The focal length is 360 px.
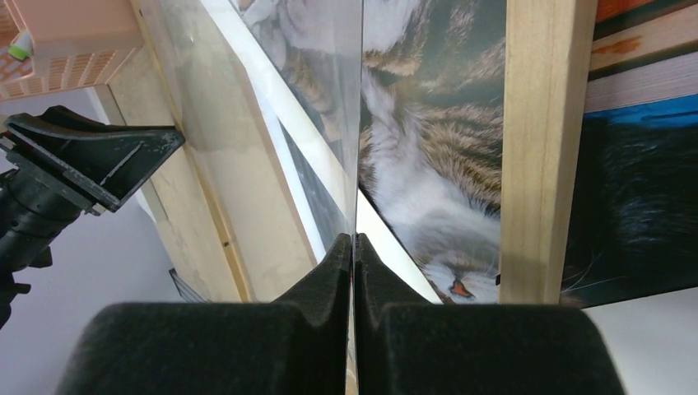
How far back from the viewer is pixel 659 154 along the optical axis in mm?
90

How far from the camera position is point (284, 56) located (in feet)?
0.616

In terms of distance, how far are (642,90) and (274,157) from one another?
0.200 m

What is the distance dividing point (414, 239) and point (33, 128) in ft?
1.012

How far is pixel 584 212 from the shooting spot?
0.358 feet

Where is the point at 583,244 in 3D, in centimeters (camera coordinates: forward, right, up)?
(11.4, 7.3, -1.3)

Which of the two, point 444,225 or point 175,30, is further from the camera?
point 175,30

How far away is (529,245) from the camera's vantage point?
0.115 meters

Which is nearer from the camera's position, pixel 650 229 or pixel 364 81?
pixel 650 229

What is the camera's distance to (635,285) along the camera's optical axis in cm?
10.7

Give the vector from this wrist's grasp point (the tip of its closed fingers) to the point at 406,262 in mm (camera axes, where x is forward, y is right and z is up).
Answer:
(34, 28, -15)

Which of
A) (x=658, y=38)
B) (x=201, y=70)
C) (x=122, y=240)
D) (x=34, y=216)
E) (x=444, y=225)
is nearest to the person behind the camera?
(x=658, y=38)

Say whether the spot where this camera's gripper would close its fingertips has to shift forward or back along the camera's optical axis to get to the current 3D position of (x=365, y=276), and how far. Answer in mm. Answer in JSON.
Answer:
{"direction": "back", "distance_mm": 54}

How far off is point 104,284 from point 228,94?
2.462ft

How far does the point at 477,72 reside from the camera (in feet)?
0.380

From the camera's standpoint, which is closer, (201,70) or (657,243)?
(657,243)

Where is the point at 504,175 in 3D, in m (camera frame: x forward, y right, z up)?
(0.113, 0.047, 0.009)

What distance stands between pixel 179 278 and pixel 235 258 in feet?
1.609

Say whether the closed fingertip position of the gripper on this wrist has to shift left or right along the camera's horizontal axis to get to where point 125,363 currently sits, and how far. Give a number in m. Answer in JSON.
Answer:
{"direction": "left", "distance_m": 0.018}

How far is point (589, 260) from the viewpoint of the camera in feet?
0.373

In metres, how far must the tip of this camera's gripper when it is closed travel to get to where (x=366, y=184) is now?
0.041

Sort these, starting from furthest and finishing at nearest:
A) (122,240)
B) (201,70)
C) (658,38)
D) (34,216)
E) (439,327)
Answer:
(122,240) → (34,216) → (201,70) → (658,38) → (439,327)

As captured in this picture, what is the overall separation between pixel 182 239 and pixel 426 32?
579mm

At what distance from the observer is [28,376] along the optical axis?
28.31 inches

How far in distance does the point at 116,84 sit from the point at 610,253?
597 mm

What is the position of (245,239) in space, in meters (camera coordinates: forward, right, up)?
(0.354, -0.109, -0.035)

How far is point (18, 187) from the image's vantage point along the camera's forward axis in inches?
11.67
